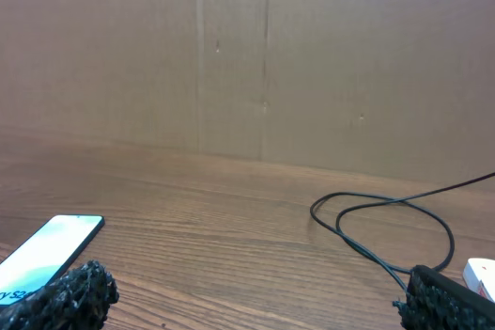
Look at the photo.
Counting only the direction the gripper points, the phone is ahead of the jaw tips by 0.207 m.
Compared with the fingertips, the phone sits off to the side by 0.262 m to the left.
